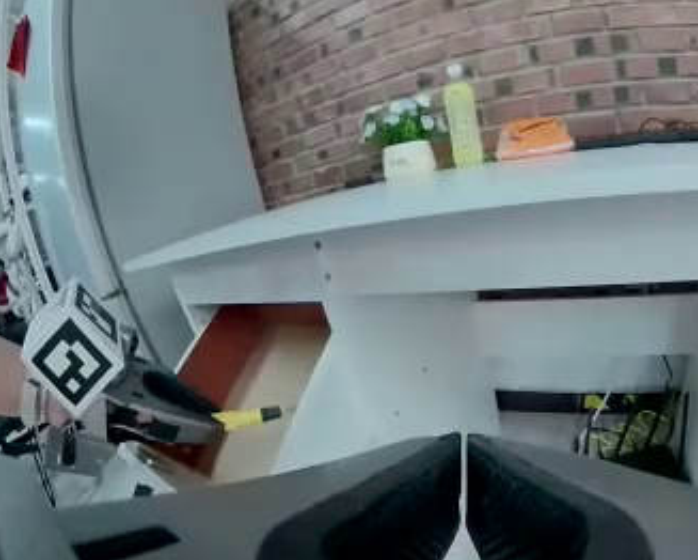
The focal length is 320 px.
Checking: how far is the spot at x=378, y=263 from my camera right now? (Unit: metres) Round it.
0.29 m
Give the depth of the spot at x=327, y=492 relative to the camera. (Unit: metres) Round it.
0.07 m
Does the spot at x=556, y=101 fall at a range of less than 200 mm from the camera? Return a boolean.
False
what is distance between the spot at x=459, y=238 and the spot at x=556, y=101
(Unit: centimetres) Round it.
59 cm
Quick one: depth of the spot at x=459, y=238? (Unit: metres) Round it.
0.24 m
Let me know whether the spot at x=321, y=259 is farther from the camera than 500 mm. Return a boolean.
False
